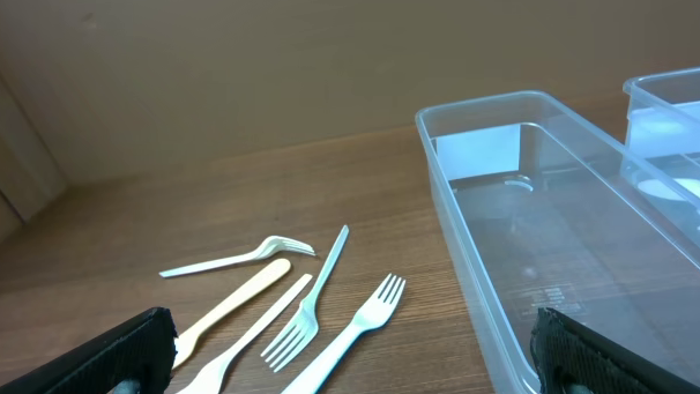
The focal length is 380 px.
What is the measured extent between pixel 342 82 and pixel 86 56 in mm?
375

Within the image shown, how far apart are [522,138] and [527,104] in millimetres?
38

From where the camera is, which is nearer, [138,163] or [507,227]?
[507,227]

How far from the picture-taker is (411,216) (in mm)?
404

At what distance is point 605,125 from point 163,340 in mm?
571

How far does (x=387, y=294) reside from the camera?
0.318m

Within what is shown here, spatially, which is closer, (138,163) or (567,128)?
(567,128)

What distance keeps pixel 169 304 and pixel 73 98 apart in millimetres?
421

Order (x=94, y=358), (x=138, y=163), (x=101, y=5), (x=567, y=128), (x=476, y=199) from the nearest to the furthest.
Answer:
(x=94, y=358) < (x=567, y=128) < (x=476, y=199) < (x=101, y=5) < (x=138, y=163)

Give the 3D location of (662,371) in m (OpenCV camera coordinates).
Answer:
(0.053, 0.030, 0.062)

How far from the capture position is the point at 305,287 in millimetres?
345

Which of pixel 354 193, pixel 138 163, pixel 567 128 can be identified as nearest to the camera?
pixel 567 128

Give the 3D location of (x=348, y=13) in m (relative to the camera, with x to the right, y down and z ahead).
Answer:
(-0.002, -0.254, 0.515)

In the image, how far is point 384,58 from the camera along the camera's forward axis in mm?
549

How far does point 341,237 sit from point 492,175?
18.6 centimetres

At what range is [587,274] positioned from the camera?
296mm

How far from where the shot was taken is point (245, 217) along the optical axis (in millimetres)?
465

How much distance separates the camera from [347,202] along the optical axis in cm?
45.0

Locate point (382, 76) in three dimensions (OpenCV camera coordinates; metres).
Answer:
(0.050, -0.181, 0.564)

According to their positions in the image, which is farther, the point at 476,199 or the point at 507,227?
the point at 476,199

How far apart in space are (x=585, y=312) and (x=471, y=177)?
0.630ft

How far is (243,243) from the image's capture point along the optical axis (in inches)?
16.59

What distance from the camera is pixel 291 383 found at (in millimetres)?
268
